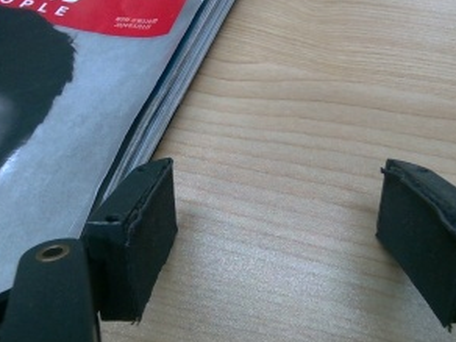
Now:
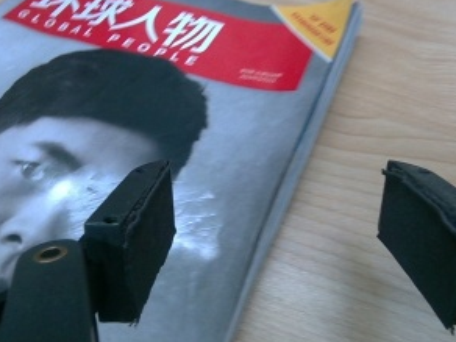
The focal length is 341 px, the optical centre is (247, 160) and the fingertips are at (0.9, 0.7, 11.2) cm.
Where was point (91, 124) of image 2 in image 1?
out of view
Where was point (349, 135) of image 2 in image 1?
[230, 80]
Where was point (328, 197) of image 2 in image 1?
[203, 146]
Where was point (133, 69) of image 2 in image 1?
out of view
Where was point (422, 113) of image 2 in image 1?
[310, 54]
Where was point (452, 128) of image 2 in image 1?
[340, 69]
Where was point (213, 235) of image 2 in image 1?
[63, 193]
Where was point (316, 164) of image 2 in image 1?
[191, 113]
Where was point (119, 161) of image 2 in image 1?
out of view
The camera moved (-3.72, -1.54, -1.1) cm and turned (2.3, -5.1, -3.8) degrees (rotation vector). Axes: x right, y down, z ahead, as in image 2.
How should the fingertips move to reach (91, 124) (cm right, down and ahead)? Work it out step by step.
Same point in image 1: out of view, so can't triangulate
Depth by eye ≈ 15.1 cm
Right of the camera = (x − centre x) × depth ÷ focal length = (91 − 247) × 15.1 ÷ 341 = -6.9 cm
Down from the camera = (y − centre y) × depth ÷ focal length = (124 − 160) × 15.1 ÷ 341 = -1.6 cm
Offset = (right, down, depth) − fingertips = (-6.9, -1.6, 15.1) − (0.9, 0.7, 11.2) = (-7.8, -2.3, 3.9) cm
Is that point where the fingertips would close? no
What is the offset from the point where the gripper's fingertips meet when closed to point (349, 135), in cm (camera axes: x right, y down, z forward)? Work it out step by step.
Same point in image 1: (230, 80)
Lens distortion: small
With the camera's turn undone = (230, 80) rotated by (-2.3, 5.1, 3.8) degrees = (265, 94)
Disparity in x = 265 − 349 = -84 px
Pixels from centre = 265 − 247 = 18 px
Depth = (focal length × move right − pixels from centre × move ahead) ÷ disparity = (341 × (-3.72) − 18 × (-1.1)) ÷ (-84) = (-1268.52 − (-19.8)) ÷ (-84) = -1248.72 ÷ (-84) = 14.9 cm
Right of the camera = (x − centre x) × depth ÷ focal length = (349 − 247) × 14.9 ÷ 341 = 4.5 cm
Down from the camera = (y − centre y) × depth ÷ focal length = (135 − 160) × 14.9 ÷ 341 = -1.1 cm
Offset = (right, down, depth) − fingertips = (4.5, -1.1, 14.9) − (0.9, 0.7, 11.2) = (3.6, -1.8, 3.7) cm
Is that point where the fingertips would close? no
